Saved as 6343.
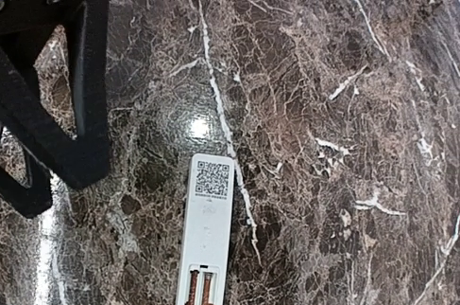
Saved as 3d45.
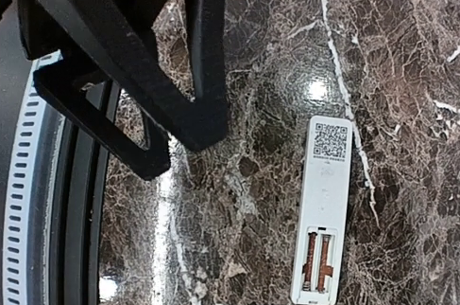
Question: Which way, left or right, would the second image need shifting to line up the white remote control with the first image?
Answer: left

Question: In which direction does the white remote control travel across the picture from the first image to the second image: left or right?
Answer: right

